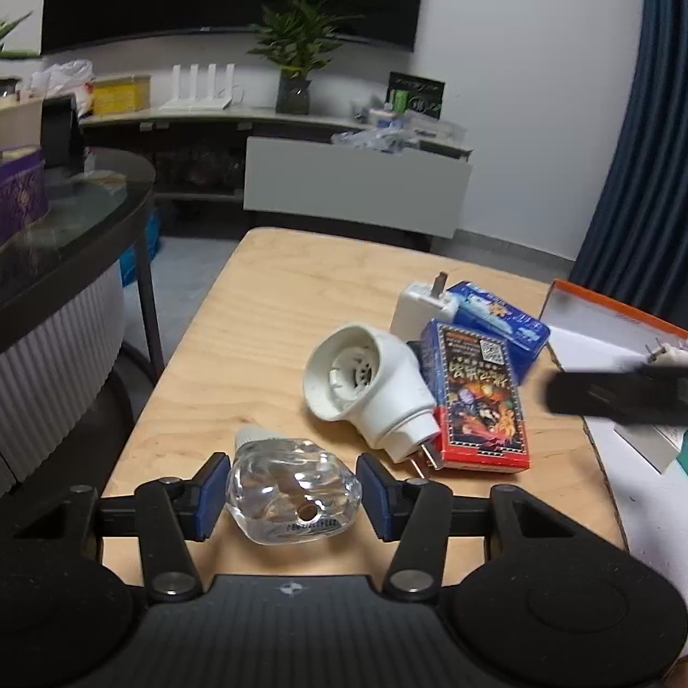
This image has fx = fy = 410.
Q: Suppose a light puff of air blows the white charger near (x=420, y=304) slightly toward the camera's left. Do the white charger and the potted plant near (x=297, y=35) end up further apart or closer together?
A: closer together
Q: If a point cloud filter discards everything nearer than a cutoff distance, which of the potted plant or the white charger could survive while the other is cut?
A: the potted plant
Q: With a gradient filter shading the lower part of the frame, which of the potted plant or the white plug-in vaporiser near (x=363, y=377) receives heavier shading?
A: the white plug-in vaporiser
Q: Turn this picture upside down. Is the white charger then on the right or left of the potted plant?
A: left
